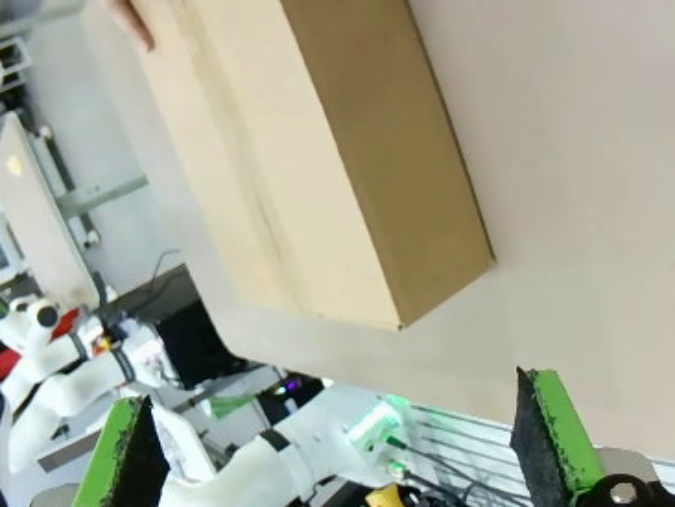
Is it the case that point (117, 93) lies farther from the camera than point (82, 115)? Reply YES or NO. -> NO
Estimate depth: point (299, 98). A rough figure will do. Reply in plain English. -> The distance between the lens and point (299, 98) is 42 cm.
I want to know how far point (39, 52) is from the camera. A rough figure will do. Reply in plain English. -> From where the picture was taken, point (39, 52) is about 389 cm away.
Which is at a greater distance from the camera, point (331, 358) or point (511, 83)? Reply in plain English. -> In terms of distance to the camera, between point (331, 358) and point (511, 83) the larger belongs to point (331, 358).
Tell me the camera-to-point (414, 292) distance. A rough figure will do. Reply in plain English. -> The distance between the lens and point (414, 292) is 45 cm.
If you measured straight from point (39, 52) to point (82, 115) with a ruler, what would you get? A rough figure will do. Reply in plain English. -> The Euclidean distance from point (39, 52) to point (82, 115) measures 66 cm.
